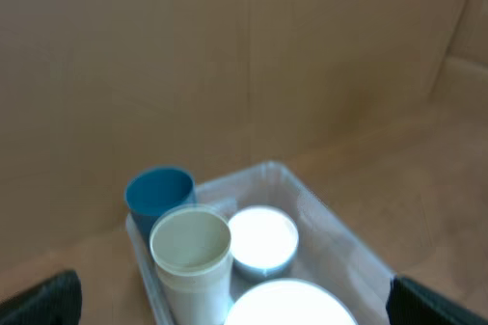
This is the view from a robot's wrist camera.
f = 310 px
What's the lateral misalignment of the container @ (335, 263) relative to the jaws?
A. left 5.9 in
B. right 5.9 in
B
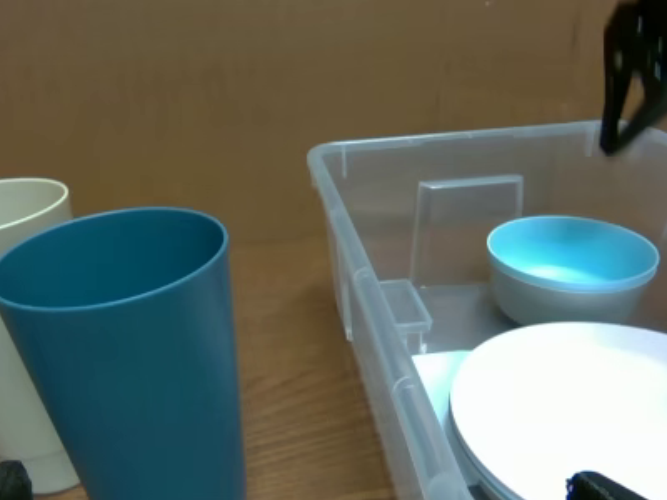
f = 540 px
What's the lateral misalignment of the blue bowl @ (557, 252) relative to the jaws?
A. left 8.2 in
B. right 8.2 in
B
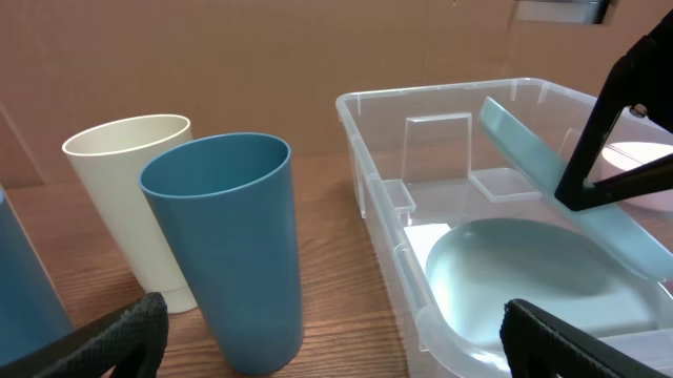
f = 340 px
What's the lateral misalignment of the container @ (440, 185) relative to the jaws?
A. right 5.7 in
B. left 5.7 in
A
